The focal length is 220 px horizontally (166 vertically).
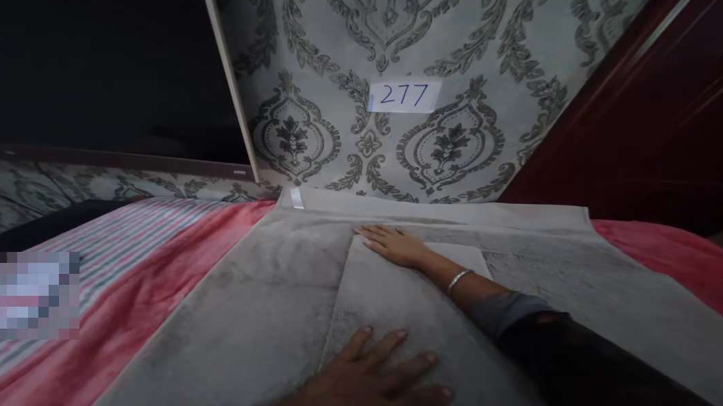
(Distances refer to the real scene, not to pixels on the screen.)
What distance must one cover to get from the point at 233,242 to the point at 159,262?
0.403ft

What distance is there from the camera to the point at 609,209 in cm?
61.5

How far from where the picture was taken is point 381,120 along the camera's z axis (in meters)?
0.48

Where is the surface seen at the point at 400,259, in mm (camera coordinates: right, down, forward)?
(67, 130, 382)

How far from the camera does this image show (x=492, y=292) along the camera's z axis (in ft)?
0.93

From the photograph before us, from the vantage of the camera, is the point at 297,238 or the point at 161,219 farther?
the point at 161,219

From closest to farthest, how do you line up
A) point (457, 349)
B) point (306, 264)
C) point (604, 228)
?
1. point (457, 349)
2. point (306, 264)
3. point (604, 228)

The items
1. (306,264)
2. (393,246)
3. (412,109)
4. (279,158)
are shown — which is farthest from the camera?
(279,158)

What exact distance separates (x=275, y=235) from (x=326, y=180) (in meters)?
0.23

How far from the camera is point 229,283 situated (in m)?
0.32

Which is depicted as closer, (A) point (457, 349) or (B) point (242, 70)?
(A) point (457, 349)

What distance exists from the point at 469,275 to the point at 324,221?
0.32 metres

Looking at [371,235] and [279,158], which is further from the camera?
[279,158]

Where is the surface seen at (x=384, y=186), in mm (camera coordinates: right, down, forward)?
(57, -54, 593)

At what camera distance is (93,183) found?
1.977 ft

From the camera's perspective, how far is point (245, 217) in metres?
0.49

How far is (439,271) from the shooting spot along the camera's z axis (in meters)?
0.34

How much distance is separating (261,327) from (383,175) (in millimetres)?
473

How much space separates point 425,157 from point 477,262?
31.3 cm

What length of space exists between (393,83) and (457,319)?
0.52 metres

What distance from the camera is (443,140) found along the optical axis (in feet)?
1.69

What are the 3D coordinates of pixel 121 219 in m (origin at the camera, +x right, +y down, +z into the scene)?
(-0.603, 0.051, 0.489)

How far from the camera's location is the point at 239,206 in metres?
0.51
